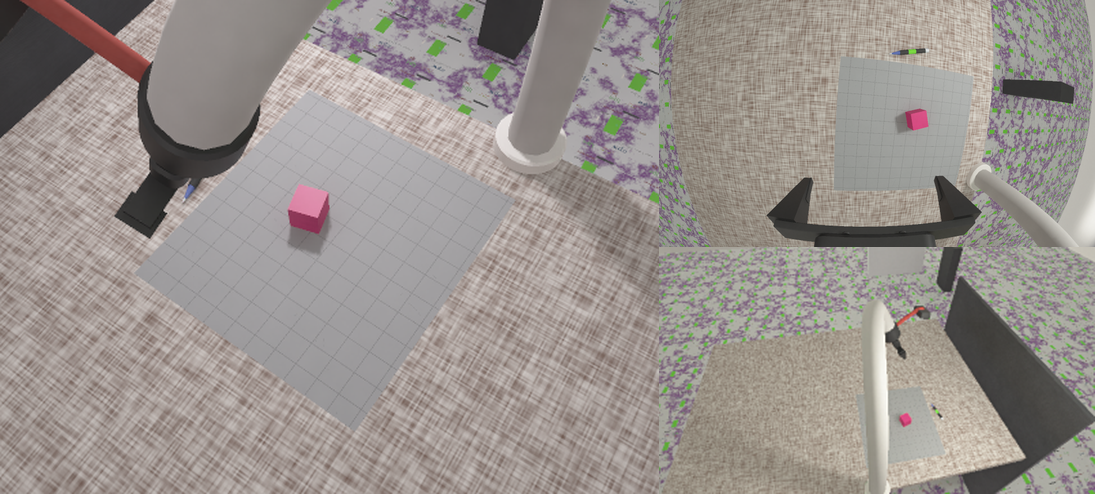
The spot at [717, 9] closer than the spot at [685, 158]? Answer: yes
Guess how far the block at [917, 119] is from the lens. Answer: Its depth is about 41.5 cm.
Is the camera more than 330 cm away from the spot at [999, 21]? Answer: no
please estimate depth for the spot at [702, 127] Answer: Estimated at 35.5 cm.
